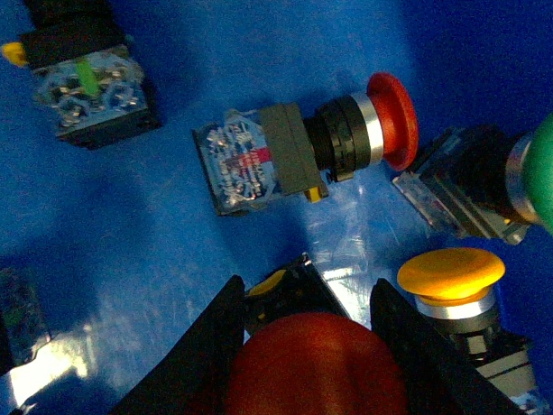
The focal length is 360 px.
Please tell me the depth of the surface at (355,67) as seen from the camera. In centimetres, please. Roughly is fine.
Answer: 16 cm
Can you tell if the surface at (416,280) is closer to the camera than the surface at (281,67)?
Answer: Yes
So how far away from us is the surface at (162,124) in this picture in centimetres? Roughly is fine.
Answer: 16 cm
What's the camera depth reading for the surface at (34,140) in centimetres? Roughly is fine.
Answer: 15 cm
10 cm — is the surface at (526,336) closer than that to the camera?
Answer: No
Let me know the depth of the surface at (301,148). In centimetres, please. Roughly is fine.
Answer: 13 cm
